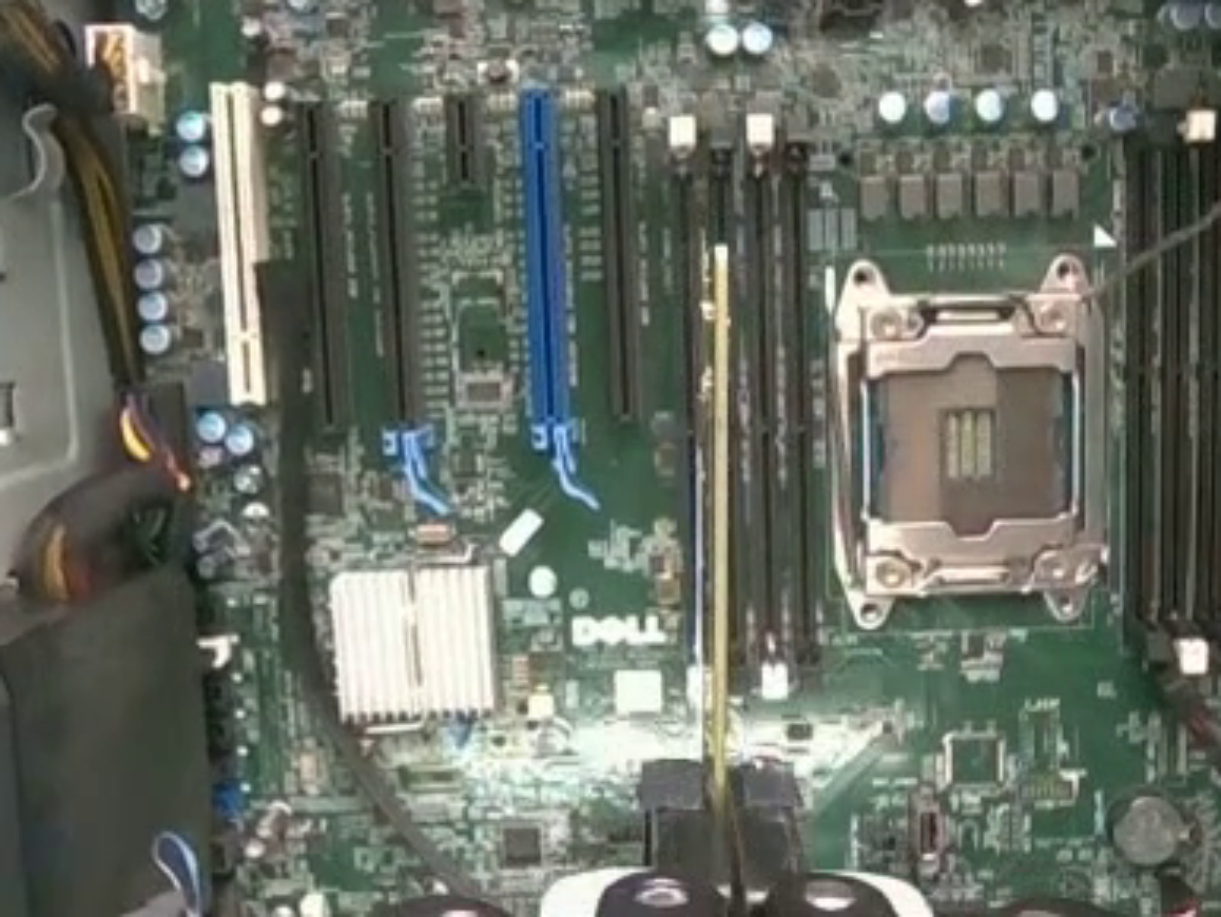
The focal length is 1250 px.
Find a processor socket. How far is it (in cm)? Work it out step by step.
Pixel: (966, 415)
Opposite edges: (964, 295), (973, 592)
Size in the image = sqrt((973 - 964)^2 + (592 - 295)^2) = 297 px
Real size ≈ 8.4 cm
Depth = focal length * real size / size in the image = 1250 * 8.4 / 297 = 35.4 cm
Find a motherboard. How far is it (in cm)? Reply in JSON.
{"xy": [925, 172], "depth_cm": 34.4}
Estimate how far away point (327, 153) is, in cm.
34.1
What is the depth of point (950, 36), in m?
0.341
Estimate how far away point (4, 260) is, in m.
0.296
